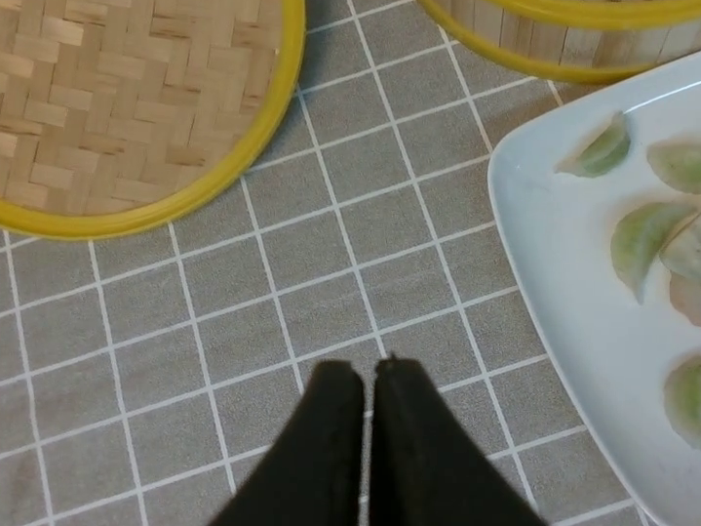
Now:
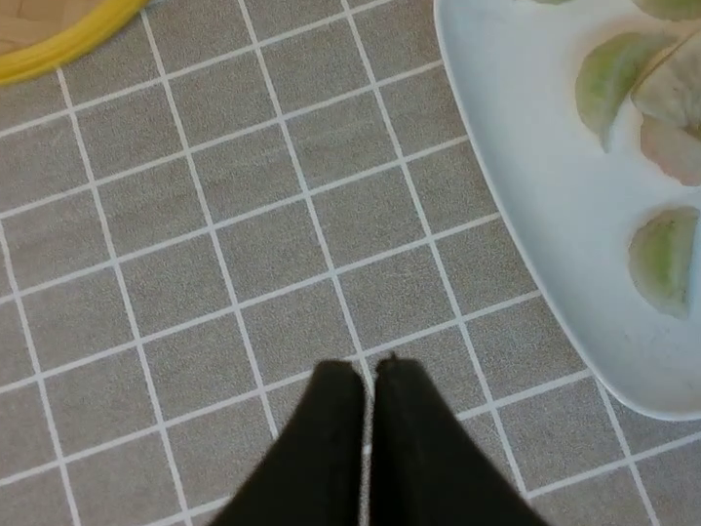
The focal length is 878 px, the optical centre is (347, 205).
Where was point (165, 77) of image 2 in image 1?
[258, 231]
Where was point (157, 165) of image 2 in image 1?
[249, 305]
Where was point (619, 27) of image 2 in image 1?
[647, 198]
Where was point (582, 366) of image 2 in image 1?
[625, 495]
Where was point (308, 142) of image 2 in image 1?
[379, 289]
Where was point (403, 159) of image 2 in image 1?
[461, 305]
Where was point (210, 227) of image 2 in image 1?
[292, 360]
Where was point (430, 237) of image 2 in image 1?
[485, 374]
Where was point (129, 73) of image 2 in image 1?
[228, 228]
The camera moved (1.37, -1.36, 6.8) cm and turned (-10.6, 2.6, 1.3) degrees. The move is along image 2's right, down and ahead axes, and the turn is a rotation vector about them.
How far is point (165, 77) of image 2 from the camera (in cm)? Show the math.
Match in image 1: (258, 231)
Lens distortion: small
Without the rotation = (258, 231) rotated by (10.6, -2.6, -1.3) degrees = (215, 70)
Shift in x = 215 − 165 = 50 px
Pixels from centre = 215 − 347 = -132 px
Depth = (focal length × move right − pixels from centre × move ahead) / shift = (878 × 1.37 − (-132) × 6.8) / 50 = (1202.86 − (-897.6)) / 50 = 2100.46 / 50 = 42.0 cm
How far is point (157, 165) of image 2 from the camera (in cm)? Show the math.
Match in image 1: (249, 305)
Lens distortion: small
Without the rotation = (249, 305) rotated by (10.6, -2.6, -1.3) degrees = (209, 145)
Shift in x = 209 − 157 = 52 px
Pixels from centre = 209 − 347 = -138 px
Depth = (focal length × move right − pixels from centre × move ahead) / shift = (878 × 1.37 − (-138) × 6.8) / 52 = (1202.86 − (-938.4)) / 52 = 2141.26 / 52 = 41.2 cm
